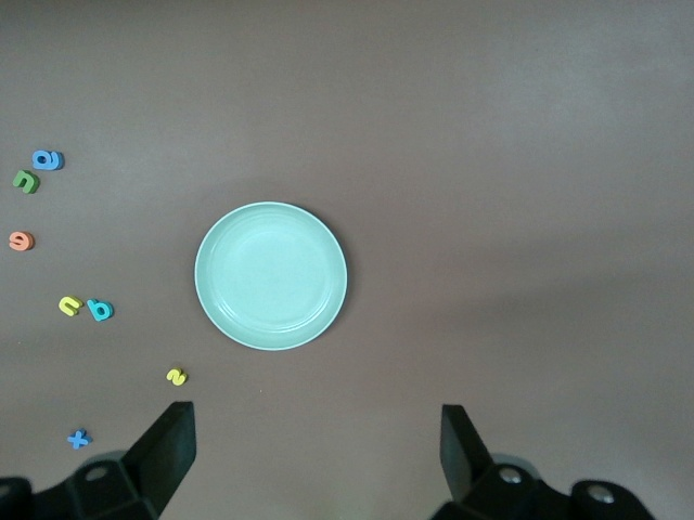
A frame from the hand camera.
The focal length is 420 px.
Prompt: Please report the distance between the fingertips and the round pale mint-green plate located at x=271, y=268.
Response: 41.6 cm

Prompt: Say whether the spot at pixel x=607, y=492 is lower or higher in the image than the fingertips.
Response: lower

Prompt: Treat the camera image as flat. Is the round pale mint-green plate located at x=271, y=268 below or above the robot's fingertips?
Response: above

